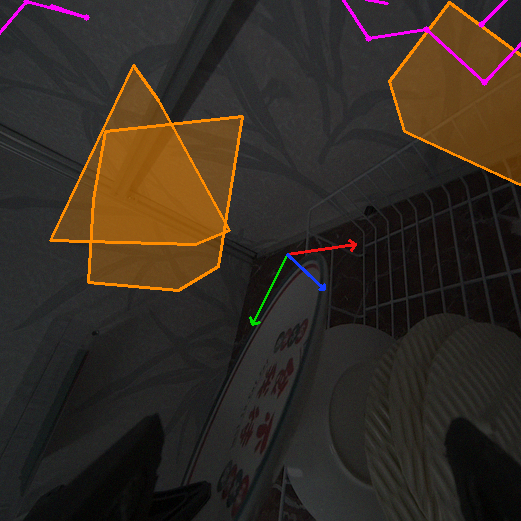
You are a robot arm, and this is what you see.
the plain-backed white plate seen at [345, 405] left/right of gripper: right
